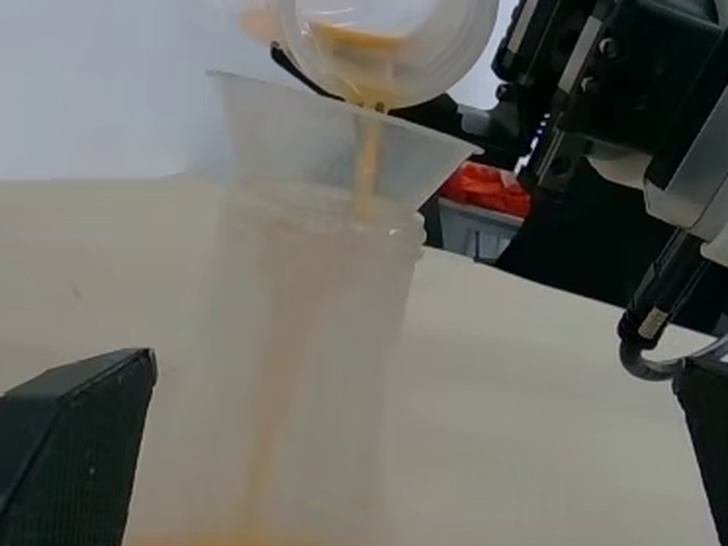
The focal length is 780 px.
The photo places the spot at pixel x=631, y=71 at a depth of 6.7 inches.
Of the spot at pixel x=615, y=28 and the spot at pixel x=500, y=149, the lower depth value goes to the spot at pixel x=615, y=28.
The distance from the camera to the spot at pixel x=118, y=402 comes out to 3.3 inches.
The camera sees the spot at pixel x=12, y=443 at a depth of 2.6 inches.
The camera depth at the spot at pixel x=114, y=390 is 3.3 inches.
